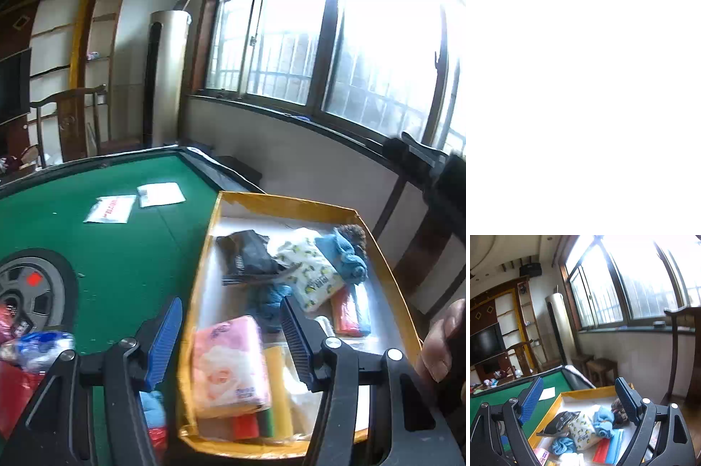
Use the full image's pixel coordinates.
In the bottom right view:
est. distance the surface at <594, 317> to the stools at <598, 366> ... 0.7m
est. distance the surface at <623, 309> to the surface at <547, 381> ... 1.0m
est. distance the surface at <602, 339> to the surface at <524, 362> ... 1.0m
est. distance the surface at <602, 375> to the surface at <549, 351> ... 1.5m
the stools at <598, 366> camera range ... 1.3m
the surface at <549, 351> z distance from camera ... 2.3m
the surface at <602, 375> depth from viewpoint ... 1.2m
